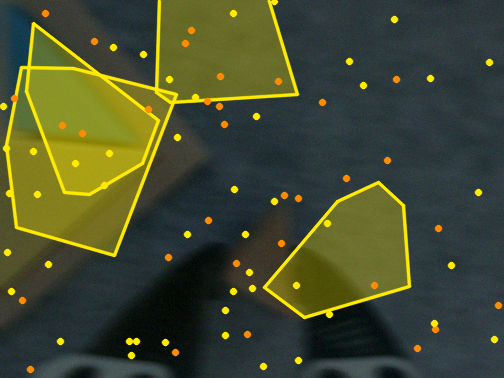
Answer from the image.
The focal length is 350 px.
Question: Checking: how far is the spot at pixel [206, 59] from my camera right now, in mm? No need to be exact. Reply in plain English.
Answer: Looking through the camera, the spot at pixel [206, 59] is about 108mm away.

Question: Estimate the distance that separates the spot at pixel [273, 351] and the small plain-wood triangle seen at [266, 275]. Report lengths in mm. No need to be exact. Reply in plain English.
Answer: Straight-line distance, the spot at pixel [273, 351] to the small plain-wood triangle seen at [266, 275]: 41mm.

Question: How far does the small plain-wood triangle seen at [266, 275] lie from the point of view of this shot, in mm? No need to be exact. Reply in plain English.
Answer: From the viewpoint of this photo, the small plain-wood triangle seen at [266, 275] is 112mm away.

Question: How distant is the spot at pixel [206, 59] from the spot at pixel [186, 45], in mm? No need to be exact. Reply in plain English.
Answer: The spot at pixel [206, 59] lies at a distance from the spot at pixel [186, 45] of about 7mm.

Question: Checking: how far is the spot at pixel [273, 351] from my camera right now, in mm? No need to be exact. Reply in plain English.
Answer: The distance between the lens and the spot at pixel [273, 351] is 135mm.

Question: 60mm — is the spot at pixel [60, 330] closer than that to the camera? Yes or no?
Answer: No

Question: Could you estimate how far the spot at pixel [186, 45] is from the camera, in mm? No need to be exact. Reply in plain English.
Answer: Measured from the camera, the spot at pixel [186, 45] is 107mm away.

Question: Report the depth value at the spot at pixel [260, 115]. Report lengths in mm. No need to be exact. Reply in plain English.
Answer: Along the camera's viewing axis, the spot at pixel [260, 115] is 112mm out.

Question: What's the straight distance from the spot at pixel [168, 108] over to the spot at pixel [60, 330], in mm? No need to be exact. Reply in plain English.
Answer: The estimated distance from the spot at pixel [60, 330] to the spot at pixel [168, 108] is 94mm.

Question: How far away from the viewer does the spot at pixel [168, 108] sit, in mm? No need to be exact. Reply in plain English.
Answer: Relative to the camera, the spot at pixel [168, 108] sits at a depth of 107mm.

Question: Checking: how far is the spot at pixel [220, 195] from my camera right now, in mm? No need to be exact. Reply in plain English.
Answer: The estimated depth of the spot at pixel [220, 195] from the camera is 119mm.

